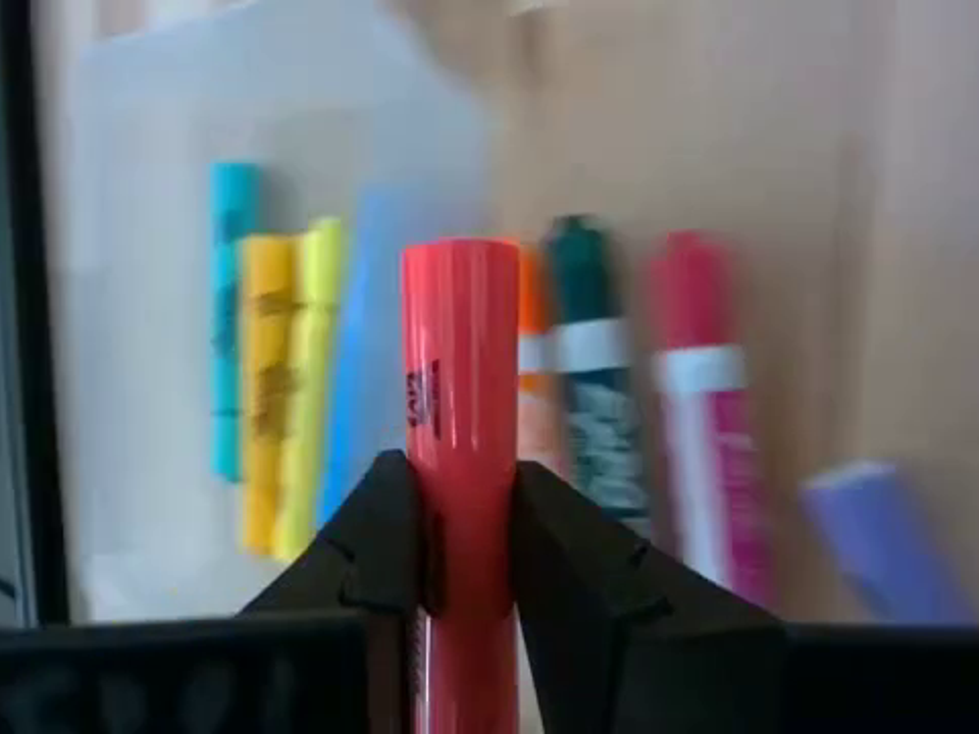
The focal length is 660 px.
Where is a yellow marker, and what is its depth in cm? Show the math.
Pixel: (268, 251)
Endpoints: (261, 553), (269, 235)
Size in the image = √((269 − 261)² + (553 − 235)²) = 318 px
Actual size ≈ 11.7 cm
Distance from the camera = focal length × actual size ÷ size in the image = 660 × 11.7 ÷ 318 = 24.3 cm
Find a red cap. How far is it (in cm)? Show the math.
Pixel: (688, 266)
Endpoints: (686, 230), (694, 344)
Size in the image = √((694 − 686)² + (344 − 230)²) = 114 px
Actual size ≈ 2.8 cm
Distance from the camera = focal length × actual size ÷ size in the image = 660 × 2.8 ÷ 114 = 16.2 cm
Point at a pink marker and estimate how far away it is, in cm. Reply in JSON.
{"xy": [716, 492], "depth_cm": 15.7}
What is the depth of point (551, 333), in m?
0.181
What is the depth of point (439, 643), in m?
0.097
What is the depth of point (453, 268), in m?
0.096
